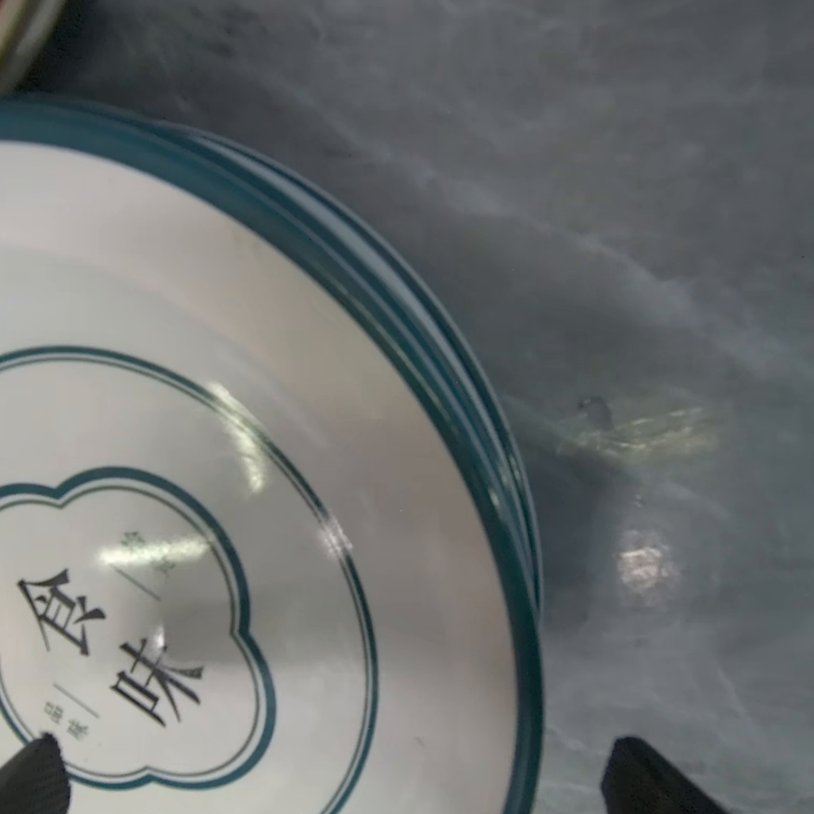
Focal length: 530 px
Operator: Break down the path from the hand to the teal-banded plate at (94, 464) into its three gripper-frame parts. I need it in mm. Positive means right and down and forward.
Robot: (-47, -40, 32)
